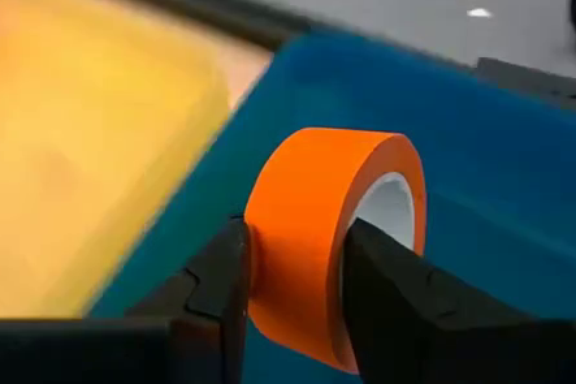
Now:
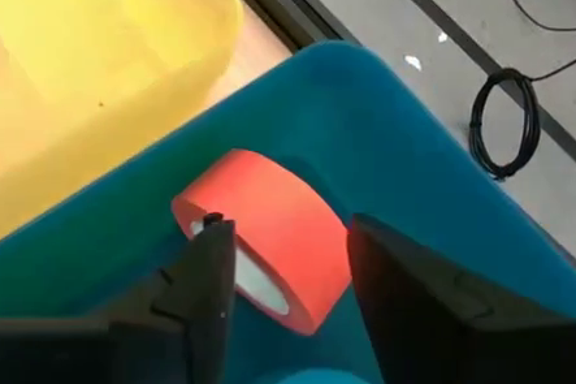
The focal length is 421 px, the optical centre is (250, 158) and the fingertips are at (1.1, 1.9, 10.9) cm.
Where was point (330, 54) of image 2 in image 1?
[302, 48]
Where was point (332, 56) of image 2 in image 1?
[306, 49]
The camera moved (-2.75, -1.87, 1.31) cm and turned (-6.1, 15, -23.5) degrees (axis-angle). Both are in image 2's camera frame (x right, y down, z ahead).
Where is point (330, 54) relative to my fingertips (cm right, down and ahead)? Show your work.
In image 1: (302, 48)
Lens distortion: small
With the camera's turn undone = (302, 48) rotated by (6.1, -15, 23.5) degrees = (244, 10)
Shift in x = 244 - 330 = -86 px
Pixels from centre = 244 - 250 = -6 px
Depth = (focal length * move right - pixels from centre * move ahead) / shift = (421 * (-2.75) - (-6) * 1.31) / (-86) = (-1157.75 - (-7.86)) / (-86) = -1149.89 / (-86) = 13.4 cm
Right of the camera = (x - centre x) * depth / focal length = (330 - 250) * 13.4 / 421 = 2.5 cm
Down from the camera = (y - centre y) * depth / focal length = (54 - 158) * 13.4 / 421 = -3.3 cm
From the fingertips = (right, down, depth) - fingertips = (2.5, -3.3, 13.4) - (1.1, 1.9, 10.9) = (1.4, -5.2, 2.5) cm
Would the fingertips close on that exact spot? no
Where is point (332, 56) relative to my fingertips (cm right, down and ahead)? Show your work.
In image 1: (306, 49)
Lens distortion: small
With the camera's turn undone = (306, 49) rotated by (6.1, -15, 23.5) degrees = (247, 12)
Shift in x = 247 - 332 = -85 px
Pixels from centre = 247 - 250 = -3 px
Depth = (focal length * move right - pixels from centre * move ahead) / shift = (421 * (-2.75) - (-3) * 1.31) / (-85) = (-1157.75 - (-3.93)) / (-85) = -1153.82 / (-85) = 13.6 cm
Right of the camera = (x - centre x) * depth / focal length = (332 - 250) * 13.6 / 421 = 2.6 cm
Down from the camera = (y - centre y) * depth / focal length = (56 - 158) * 13.6 / 421 = -3.3 cm
From the fingertips = (right, down, depth) - fingertips = (2.6, -3.3, 13.6) - (1.1, 1.9, 10.9) = (1.5, -5.2, 2.7) cm
Would the fingertips close on that exact spot? no
